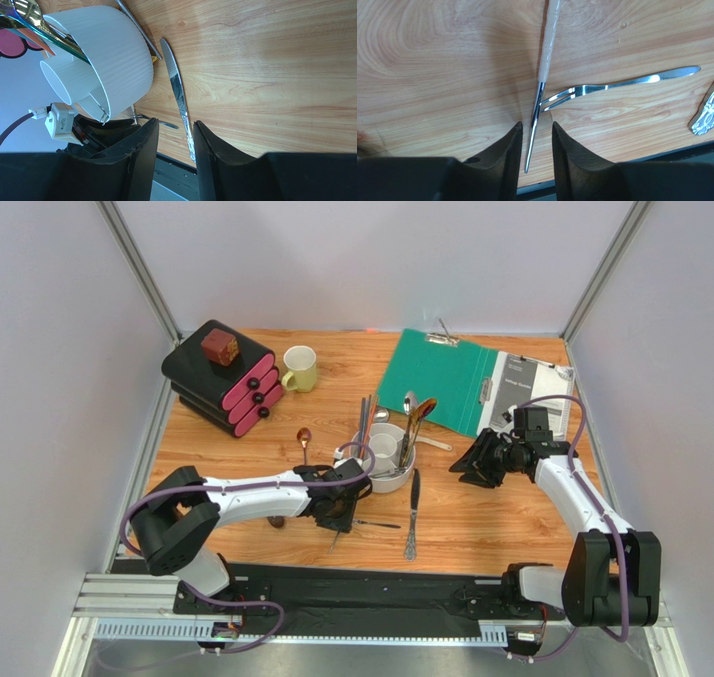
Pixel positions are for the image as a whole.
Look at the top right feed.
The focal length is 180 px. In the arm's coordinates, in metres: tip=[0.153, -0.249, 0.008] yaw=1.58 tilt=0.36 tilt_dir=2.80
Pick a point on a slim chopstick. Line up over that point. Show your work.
Slim chopstick: at (538, 104)
Spot straight below the gripper: (536, 123)
Error right in the picture ≈ 0.001 m
Error up in the picture ≈ 0.018 m
Picture right, in the arm's axes = (cos(yaw), sin(yaw)) = (cos(1.58), sin(1.58)) = (-0.009, 1.000)
Picture up, in the arm's axes = (-sin(yaw), cos(yaw)) = (-1.000, -0.009)
Move = error right · picture right + error up · picture up = 0.001 · (-0.009, 1.000) + 0.018 · (-1.000, -0.009) = (-0.018, 0.001) m
Target = tip + move = (0.153, -0.249) + (-0.018, 0.001) = (0.135, -0.248) m
Length of the move = √((-0.018)² + 0.001²) = 0.018 m
Already lined up (within 0.02 m)? 0.018 < 0.02, so yes
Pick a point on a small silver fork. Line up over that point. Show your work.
Small silver fork: at (608, 87)
Spot straight below the gripper: (536, 123)
Error right in the picture ≈ 0.055 m
Error up in the picture ≈ 0.031 m
Picture right, in the arm's axes = (cos(yaw), sin(yaw)) = (cos(1.58), sin(1.58)) = (-0.009, 1.000)
Picture up, in the arm's axes = (-sin(yaw), cos(yaw)) = (-1.000, -0.009)
Move = error right · picture right + error up · picture up = 0.055 · (-0.009, 1.000) + 0.031 · (-1.000, -0.009) = (-0.031, 0.055) m
Target = tip + move = (0.153, -0.249) + (-0.031, 0.055) = (0.122, -0.194) m
Length of the move = √((-0.031)² + 0.055²) = 0.063 m
Already lined up (within 0.02 m)? 0.063 ≥ 0.02, so no
